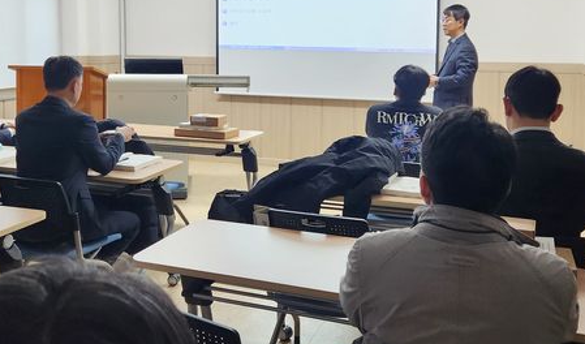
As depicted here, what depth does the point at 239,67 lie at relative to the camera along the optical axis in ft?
26.9

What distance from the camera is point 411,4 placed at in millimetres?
7427

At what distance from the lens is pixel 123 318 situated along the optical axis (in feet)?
1.45

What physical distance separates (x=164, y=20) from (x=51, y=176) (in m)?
5.33

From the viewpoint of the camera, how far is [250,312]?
383 cm

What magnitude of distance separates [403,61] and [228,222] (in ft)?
16.6

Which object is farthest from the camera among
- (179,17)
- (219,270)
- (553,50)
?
(179,17)

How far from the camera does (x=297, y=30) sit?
791 cm

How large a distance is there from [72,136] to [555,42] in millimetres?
5159

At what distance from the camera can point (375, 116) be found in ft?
14.1

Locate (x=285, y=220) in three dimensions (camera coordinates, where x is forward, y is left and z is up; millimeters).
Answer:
(2702, 25, -176)

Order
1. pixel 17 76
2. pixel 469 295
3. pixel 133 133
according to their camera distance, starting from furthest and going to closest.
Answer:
pixel 17 76
pixel 133 133
pixel 469 295

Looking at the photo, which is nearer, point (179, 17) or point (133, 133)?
point (133, 133)

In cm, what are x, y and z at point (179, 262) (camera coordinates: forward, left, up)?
(229, 35, -28)

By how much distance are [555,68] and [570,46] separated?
0.79 ft

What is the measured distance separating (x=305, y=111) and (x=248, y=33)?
3.52ft

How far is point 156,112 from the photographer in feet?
18.7

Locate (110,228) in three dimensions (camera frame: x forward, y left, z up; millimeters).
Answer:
(3580, 888, -276)

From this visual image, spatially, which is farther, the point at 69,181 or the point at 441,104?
the point at 441,104

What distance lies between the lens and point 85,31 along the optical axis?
322 inches

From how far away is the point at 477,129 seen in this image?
1.76 metres

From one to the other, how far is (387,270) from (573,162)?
1.28m
